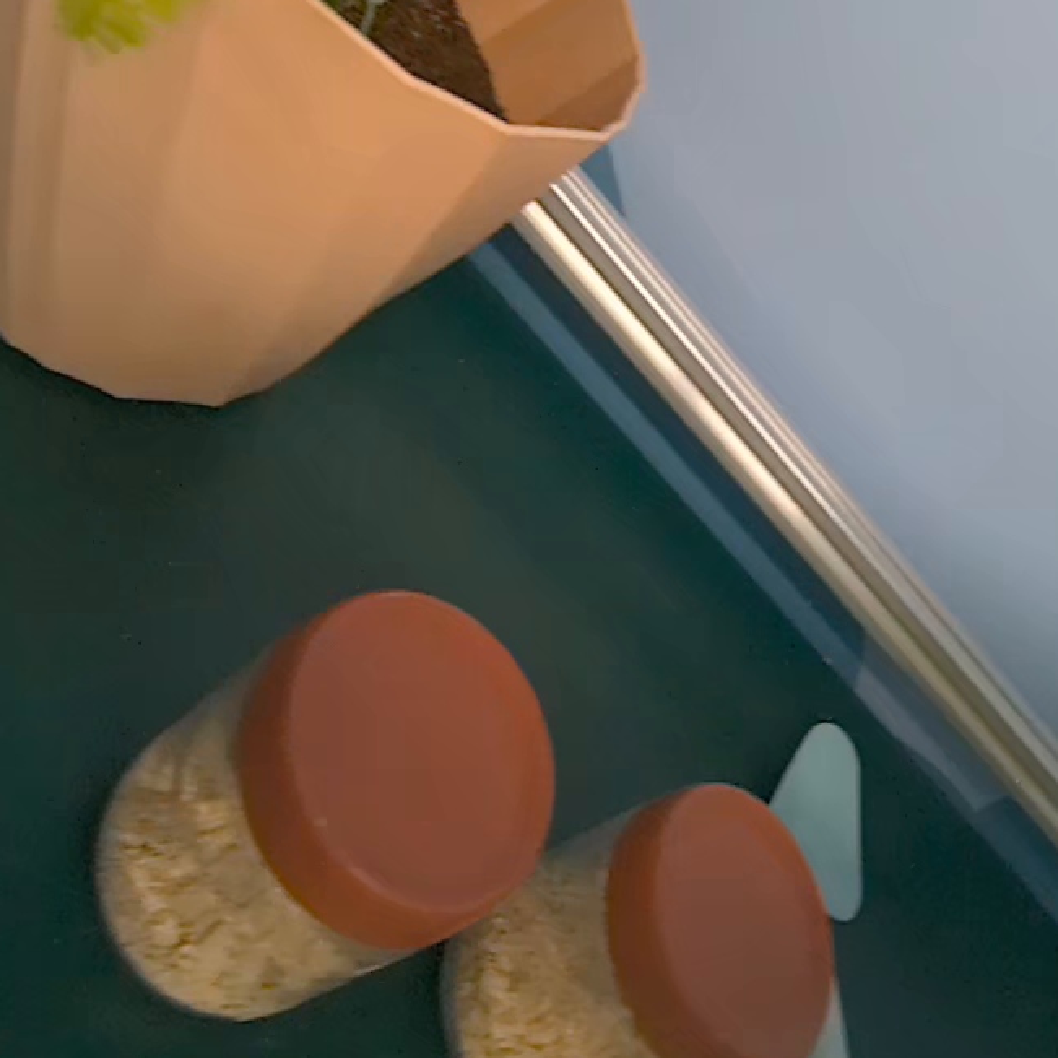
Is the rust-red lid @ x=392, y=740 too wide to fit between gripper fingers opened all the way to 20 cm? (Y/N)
N
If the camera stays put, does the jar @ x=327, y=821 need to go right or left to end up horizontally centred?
right
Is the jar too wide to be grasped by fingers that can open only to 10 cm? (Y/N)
N
